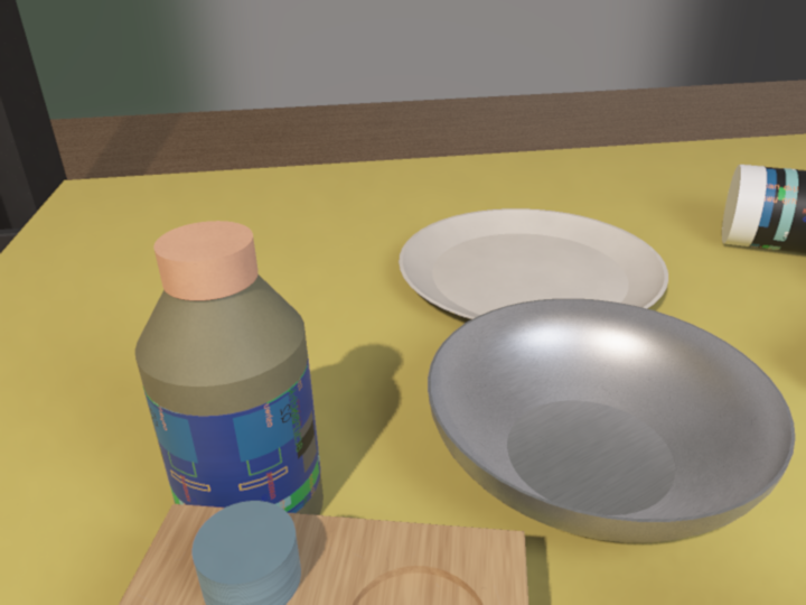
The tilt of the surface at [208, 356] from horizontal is 57°.
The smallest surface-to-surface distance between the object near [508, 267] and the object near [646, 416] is 0.020 metres.
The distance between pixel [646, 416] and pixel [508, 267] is 0.158 metres.
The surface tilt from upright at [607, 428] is 90°.
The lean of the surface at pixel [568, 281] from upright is 90°.
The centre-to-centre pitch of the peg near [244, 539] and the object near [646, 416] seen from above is 0.150 metres.
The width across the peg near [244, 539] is 0.028 metres.
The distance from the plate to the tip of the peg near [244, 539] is 0.016 metres.
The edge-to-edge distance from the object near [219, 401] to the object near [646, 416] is 0.044 metres.
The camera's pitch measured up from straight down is 60°.
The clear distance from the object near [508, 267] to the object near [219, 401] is 0.123 metres.
